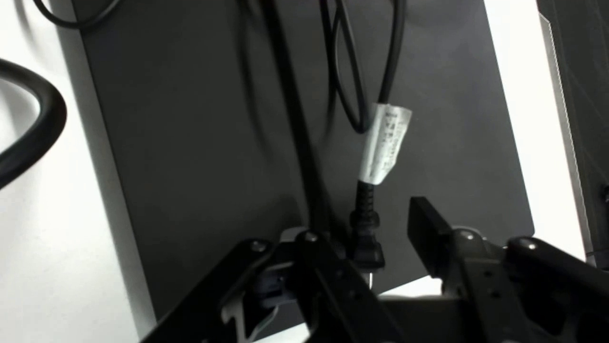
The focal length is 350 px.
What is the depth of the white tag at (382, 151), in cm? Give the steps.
Real size ≈ 3.5 cm
Edges: (374, 184), (394, 106)
Apparent size = sqrt((394 - 374)^2 + (184 - 106)^2) = 81 px
Distance = focal length * real size / apparent size = 350 * 3.5 / 81 = 15.1 cm
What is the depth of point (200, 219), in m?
0.168
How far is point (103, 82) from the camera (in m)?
0.160
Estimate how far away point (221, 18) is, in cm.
17.5
